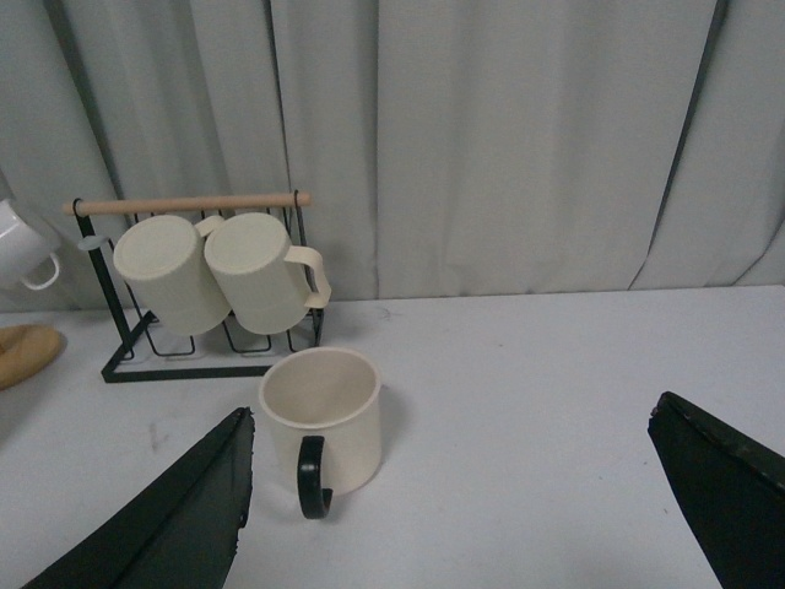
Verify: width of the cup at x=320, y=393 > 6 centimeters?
Yes.
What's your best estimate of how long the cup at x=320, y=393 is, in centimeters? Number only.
12.0
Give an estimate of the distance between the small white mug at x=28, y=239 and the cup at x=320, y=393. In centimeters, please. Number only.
34.3
